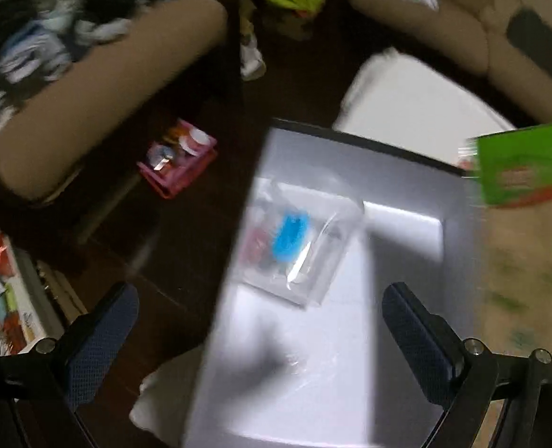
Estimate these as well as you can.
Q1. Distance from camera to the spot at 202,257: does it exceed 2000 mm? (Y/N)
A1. N

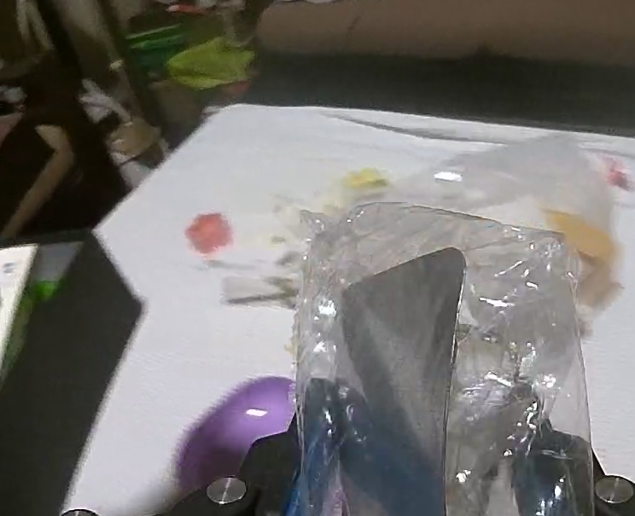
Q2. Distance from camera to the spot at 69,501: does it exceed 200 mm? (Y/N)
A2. Y

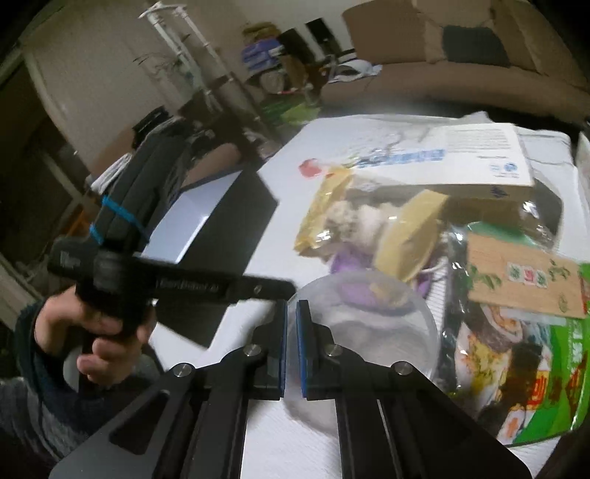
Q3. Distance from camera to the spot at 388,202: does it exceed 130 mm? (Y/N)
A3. Y

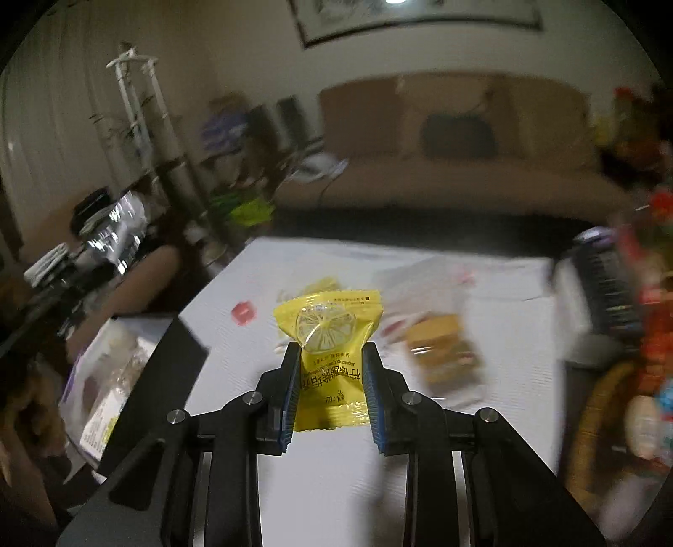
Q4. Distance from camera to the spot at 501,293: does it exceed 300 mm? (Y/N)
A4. Y

